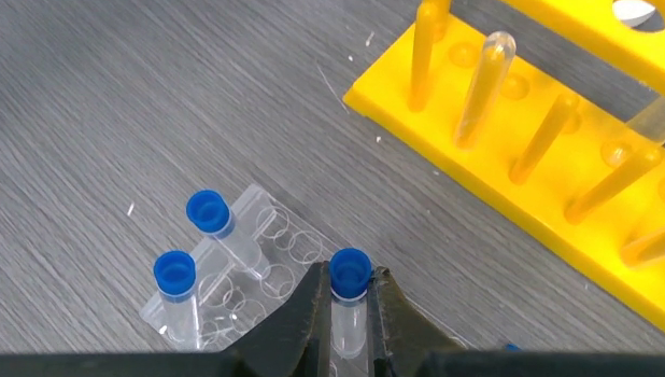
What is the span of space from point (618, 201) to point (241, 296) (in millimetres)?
187

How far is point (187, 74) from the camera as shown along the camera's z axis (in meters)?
0.284

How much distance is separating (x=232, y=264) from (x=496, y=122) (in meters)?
0.151

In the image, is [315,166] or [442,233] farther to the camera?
[315,166]

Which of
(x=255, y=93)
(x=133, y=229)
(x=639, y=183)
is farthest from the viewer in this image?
(x=255, y=93)

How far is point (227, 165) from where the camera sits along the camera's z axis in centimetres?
25.8

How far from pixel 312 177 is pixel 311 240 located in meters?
0.035

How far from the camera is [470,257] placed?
226 millimetres

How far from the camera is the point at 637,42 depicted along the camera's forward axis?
0.159 meters

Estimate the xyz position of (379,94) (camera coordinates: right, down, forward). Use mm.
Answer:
(25, -50, 250)

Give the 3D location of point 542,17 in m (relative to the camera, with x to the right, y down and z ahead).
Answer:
(0.080, -0.064, 0.176)

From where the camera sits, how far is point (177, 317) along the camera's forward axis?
0.220 meters

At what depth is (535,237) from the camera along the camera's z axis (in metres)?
0.225

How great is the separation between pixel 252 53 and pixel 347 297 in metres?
0.195

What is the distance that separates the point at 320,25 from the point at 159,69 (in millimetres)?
99

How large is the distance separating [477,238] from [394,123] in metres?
0.073

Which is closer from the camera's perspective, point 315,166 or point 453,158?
point 453,158

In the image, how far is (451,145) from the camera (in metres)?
0.235

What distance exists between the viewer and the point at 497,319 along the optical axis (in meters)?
0.214

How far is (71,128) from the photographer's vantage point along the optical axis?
0.908 ft

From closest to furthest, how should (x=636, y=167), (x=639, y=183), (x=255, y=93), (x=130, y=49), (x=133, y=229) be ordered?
(x=636, y=167), (x=639, y=183), (x=133, y=229), (x=255, y=93), (x=130, y=49)

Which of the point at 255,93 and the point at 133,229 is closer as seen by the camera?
the point at 133,229

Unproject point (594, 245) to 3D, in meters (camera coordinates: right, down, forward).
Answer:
(0.122, 0.026, 0.208)
